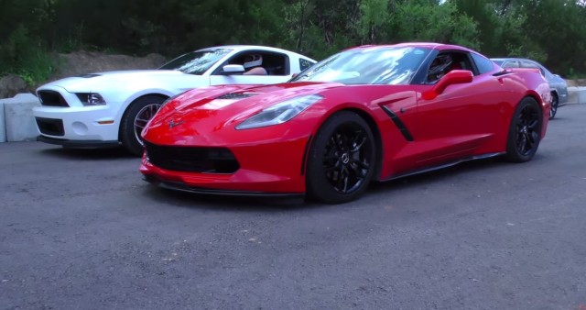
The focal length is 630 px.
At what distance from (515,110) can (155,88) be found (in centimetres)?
401

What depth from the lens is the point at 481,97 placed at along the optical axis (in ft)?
20.4

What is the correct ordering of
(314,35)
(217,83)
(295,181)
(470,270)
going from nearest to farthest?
(470,270), (295,181), (217,83), (314,35)

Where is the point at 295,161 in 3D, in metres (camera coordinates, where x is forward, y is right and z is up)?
(4.65, 0.02, -0.05)

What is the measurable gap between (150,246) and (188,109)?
1.55 m

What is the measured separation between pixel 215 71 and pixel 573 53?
75.8 ft

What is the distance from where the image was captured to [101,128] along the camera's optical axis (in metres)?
6.93

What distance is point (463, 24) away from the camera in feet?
65.3

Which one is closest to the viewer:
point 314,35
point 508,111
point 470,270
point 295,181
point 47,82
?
point 470,270

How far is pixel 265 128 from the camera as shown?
4617mm

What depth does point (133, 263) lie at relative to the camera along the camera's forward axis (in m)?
3.57

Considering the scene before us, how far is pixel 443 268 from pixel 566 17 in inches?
996

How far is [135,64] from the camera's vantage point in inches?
538

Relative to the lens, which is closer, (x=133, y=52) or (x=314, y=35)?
(x=133, y=52)

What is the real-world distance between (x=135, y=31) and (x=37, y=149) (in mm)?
6355

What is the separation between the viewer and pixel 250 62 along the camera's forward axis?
8523 millimetres

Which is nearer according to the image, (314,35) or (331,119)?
(331,119)

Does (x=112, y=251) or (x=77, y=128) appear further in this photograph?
(x=77, y=128)

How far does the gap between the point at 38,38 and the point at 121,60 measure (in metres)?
1.84

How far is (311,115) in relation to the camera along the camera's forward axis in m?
4.72

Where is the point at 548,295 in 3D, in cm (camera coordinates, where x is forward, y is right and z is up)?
(329, 133, -73)

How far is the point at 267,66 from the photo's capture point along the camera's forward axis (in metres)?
8.80

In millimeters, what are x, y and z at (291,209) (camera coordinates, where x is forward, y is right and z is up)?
(4812, -11, -417)
